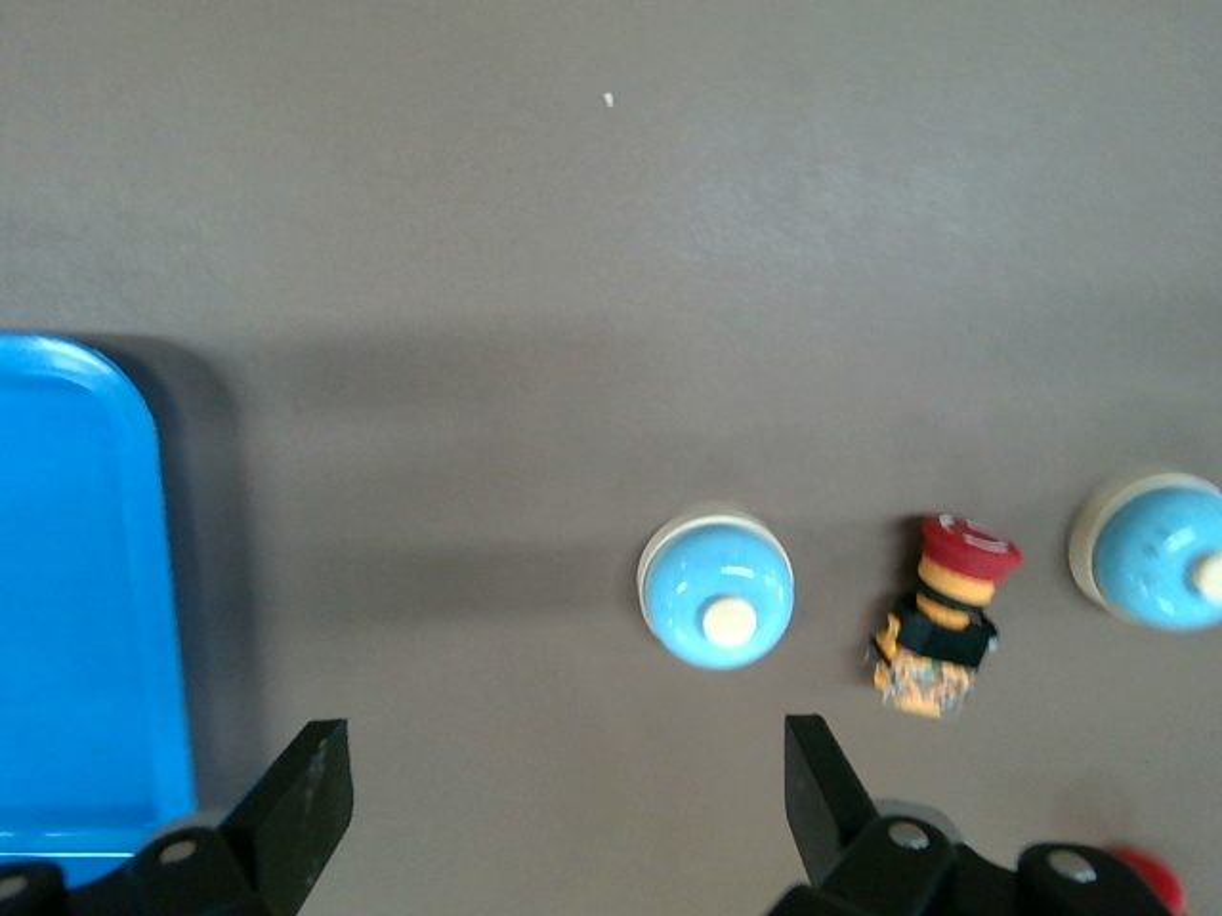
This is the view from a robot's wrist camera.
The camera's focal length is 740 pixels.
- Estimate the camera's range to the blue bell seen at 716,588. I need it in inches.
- 10.9 inches.
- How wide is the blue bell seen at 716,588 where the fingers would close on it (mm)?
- 62 millimetres.
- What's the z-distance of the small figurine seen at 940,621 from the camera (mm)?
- 296 millimetres.
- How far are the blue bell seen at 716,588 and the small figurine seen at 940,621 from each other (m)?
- 0.096 metres.
